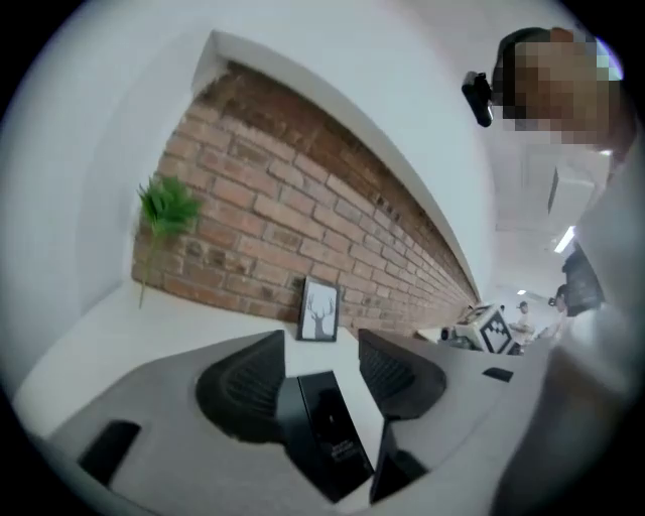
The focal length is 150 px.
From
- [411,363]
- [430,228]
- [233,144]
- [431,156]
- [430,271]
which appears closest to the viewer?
[411,363]

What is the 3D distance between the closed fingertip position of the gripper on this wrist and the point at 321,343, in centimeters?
44.9

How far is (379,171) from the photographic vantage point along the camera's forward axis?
0.569 m

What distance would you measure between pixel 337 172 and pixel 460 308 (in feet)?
8.575

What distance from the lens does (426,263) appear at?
895 mm

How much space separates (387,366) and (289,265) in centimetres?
44.4

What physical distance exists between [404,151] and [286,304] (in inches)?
25.94

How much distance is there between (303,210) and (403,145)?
15.74 inches

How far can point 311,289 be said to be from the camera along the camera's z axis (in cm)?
50.3

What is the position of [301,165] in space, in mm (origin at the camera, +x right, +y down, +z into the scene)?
(-67, -281, 432)

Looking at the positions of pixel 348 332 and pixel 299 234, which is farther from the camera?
pixel 348 332

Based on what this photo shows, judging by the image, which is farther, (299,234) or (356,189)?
(356,189)

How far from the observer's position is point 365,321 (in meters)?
0.714

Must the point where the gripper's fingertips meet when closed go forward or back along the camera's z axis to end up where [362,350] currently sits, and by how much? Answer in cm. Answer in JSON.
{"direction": "back", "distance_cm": 1.9}

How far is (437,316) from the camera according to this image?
1.261 m

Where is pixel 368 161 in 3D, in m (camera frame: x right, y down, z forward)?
(0.179, -0.373, 0.534)

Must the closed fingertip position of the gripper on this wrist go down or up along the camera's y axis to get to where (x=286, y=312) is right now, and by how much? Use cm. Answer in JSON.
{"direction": "down", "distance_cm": 15.1}

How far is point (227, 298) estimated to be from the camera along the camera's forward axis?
0.411 m

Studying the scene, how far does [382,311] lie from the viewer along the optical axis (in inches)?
30.11

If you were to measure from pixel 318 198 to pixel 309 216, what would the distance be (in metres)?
0.069

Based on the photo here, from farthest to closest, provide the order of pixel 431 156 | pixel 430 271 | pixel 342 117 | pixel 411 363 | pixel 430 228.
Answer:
pixel 430 271 → pixel 430 228 → pixel 431 156 → pixel 342 117 → pixel 411 363

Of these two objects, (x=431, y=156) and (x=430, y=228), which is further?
(x=430, y=228)

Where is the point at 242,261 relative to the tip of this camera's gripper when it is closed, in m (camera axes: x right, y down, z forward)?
(-0.245, -0.035, 0.305)

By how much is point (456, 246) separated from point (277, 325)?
121.9 cm

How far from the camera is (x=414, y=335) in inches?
42.02

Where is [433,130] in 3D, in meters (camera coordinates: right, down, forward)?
(0.483, -0.548, 0.460)

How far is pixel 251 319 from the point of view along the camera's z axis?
440 mm
